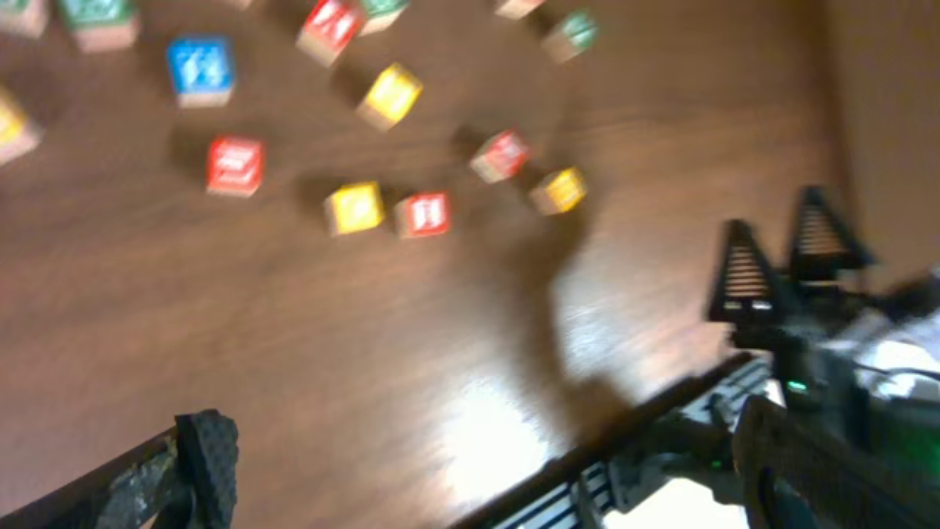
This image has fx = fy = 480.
In pixel coordinates with the origin at the top-left and y increasing downward, which has the larger y value: the plain cube at (237, 153) or the blue cube at (197, 53)?
Answer:
the plain cube
Using clock directions with 12 straight ahead, is the blue cube at (197, 53) nearer 3 o'clock or 9 o'clock for someone in front of the camera facing it?
Answer:
3 o'clock
In pixel coordinates where y counts downward from the top row, which of the plain cube at (237, 153) or the blue cube at (197, 53) has the larger y value?
Answer:
the plain cube
